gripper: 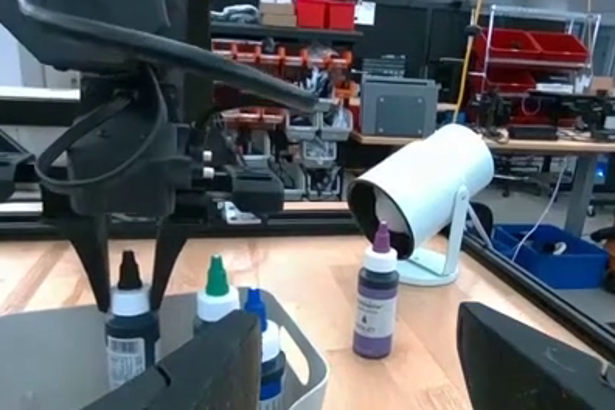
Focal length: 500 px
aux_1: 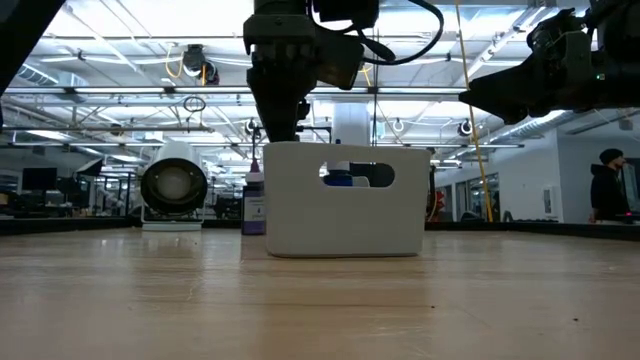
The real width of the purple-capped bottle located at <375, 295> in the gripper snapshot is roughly 33 millimeters.
